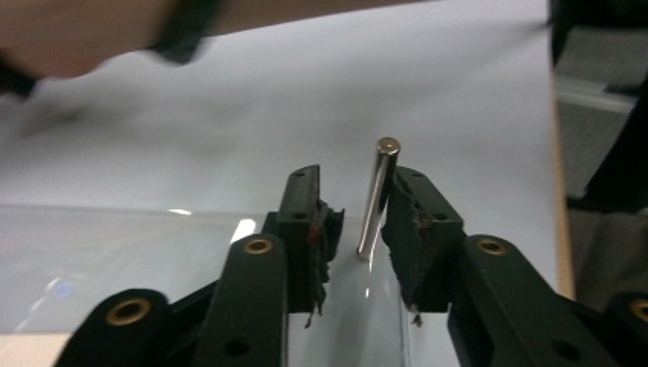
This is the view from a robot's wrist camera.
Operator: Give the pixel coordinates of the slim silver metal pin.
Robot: [376, 196]
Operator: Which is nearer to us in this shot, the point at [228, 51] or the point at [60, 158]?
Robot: the point at [60, 158]
